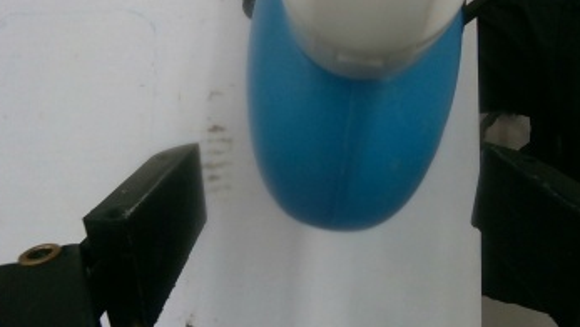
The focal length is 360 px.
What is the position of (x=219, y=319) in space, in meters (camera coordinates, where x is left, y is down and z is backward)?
(0.062, 0.140, -0.330)

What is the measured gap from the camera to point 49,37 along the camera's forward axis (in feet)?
1.188

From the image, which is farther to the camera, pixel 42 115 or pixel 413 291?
pixel 42 115

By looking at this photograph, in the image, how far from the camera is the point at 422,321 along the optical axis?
31.3 centimetres

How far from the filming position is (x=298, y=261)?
0.326 metres

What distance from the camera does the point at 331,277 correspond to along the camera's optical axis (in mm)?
322

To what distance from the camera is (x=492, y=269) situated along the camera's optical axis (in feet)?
1.368

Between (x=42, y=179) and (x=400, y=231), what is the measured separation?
1.114ft

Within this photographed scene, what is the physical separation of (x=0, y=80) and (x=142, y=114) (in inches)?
5.95

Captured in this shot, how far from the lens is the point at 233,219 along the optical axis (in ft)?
1.095

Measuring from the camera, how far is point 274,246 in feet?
1.078

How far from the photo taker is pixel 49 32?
0.363 m

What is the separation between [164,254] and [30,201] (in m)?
0.349

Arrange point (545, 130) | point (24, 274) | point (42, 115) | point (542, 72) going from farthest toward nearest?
point (545, 130)
point (542, 72)
point (42, 115)
point (24, 274)

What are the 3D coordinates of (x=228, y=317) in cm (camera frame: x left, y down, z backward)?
(5.5, 13.8, -32.9)

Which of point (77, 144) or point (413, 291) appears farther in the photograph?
point (77, 144)

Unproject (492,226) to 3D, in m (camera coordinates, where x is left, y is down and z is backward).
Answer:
(-0.053, 0.016, -0.093)

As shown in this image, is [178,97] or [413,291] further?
[178,97]

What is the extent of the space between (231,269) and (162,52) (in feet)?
0.706

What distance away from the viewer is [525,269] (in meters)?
0.082

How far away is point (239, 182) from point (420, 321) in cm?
20.0

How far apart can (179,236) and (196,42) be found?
0.296 m

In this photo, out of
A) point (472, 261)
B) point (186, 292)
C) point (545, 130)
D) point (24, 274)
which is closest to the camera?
point (24, 274)
